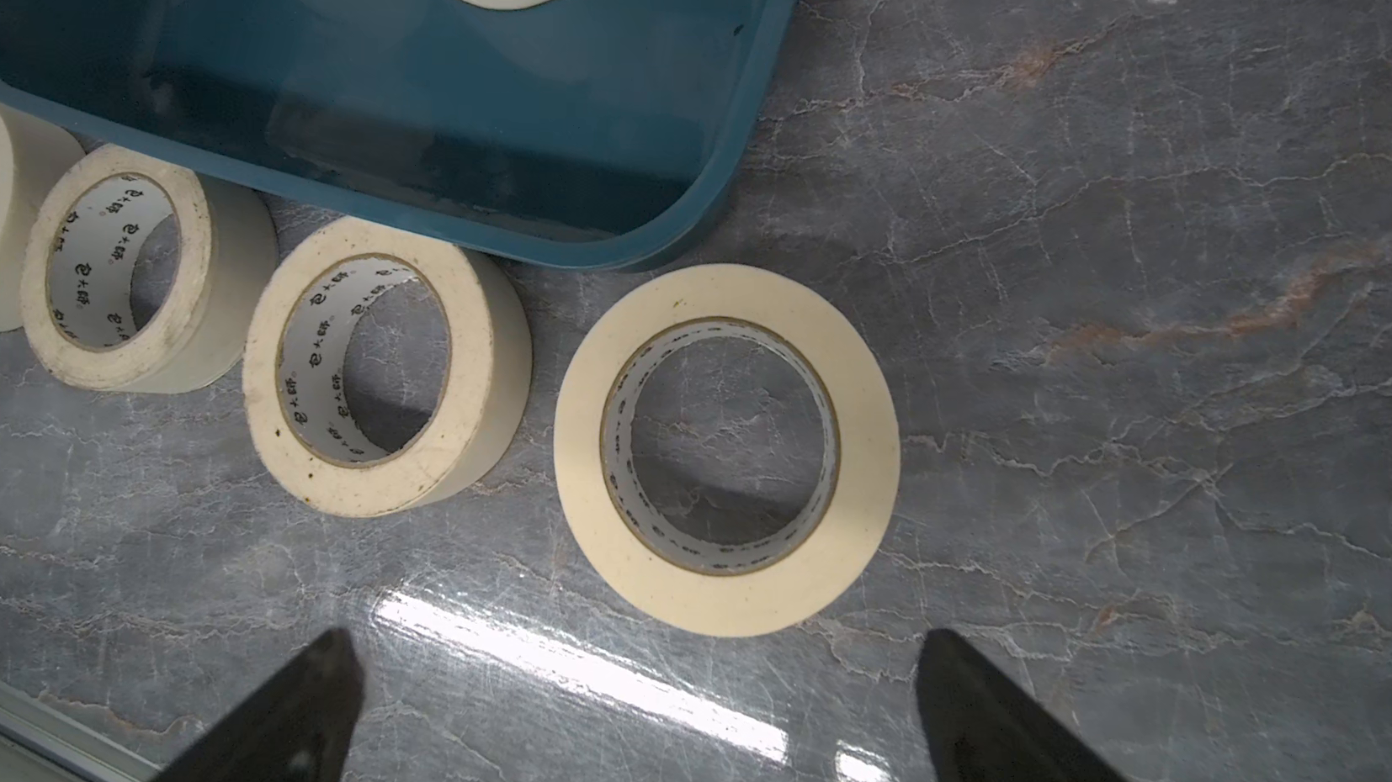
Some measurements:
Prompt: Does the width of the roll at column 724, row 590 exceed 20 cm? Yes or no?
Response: no

